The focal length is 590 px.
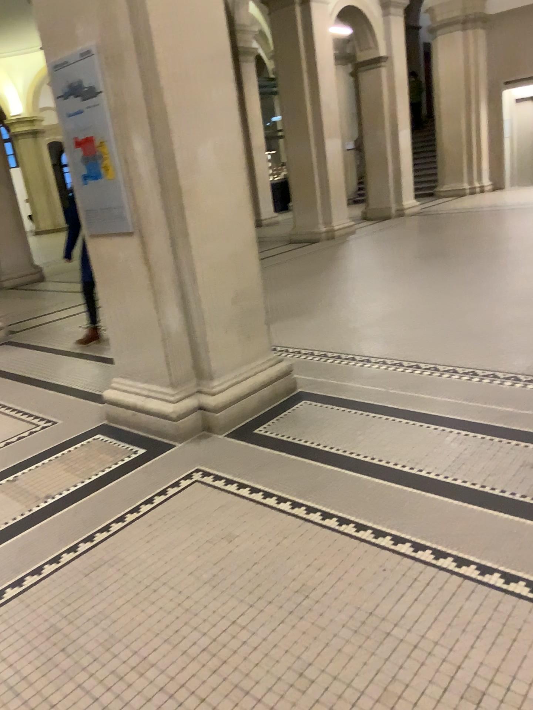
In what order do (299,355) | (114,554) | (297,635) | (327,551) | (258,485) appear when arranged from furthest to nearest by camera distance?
(299,355), (258,485), (114,554), (327,551), (297,635)

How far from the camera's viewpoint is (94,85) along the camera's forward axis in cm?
295

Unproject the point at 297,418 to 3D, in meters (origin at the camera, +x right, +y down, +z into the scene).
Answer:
(0.18, 0.41, 3.37)

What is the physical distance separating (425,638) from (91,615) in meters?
1.11

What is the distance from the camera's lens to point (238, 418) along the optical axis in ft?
11.3

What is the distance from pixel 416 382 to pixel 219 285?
1.37m

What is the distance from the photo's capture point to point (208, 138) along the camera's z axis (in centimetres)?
318

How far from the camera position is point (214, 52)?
3.13 m

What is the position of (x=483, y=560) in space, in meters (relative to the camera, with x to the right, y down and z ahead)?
(0.75, 0.74, 2.03)

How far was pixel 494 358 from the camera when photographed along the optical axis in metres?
3.85

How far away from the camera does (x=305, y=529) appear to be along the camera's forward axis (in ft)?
7.68

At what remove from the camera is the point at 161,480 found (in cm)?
290

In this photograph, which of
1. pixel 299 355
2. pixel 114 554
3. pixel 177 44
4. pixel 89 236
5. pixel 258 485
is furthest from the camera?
pixel 299 355

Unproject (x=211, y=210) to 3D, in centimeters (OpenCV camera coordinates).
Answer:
(-30, -75, 324)

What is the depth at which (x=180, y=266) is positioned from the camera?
319cm

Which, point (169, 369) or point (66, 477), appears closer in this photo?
point (66, 477)

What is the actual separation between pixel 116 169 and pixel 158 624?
2177 millimetres

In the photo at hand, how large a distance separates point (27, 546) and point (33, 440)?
49.0 inches

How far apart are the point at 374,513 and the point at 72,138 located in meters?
2.47

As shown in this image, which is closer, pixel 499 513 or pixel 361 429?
pixel 499 513

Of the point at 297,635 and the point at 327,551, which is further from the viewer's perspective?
the point at 327,551

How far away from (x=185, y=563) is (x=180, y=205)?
5.90ft

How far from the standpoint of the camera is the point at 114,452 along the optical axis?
10.8ft
